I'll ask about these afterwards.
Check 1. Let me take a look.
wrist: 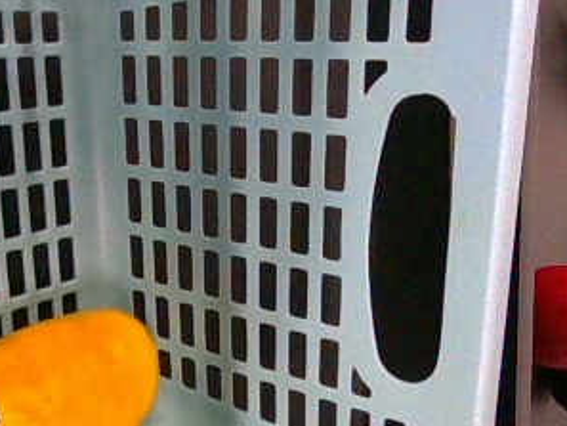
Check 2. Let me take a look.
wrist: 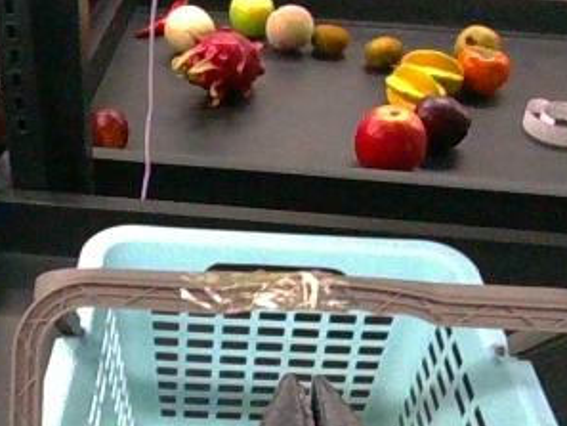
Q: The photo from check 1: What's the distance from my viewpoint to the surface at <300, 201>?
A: 30.8 centimeters
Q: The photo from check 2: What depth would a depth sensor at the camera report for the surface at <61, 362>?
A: 43.6 centimeters
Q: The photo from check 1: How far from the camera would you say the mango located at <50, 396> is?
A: 31.6 centimeters
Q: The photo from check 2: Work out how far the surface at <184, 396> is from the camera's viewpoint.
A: 65.8 centimeters
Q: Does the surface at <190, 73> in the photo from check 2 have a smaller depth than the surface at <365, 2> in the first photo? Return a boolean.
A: False
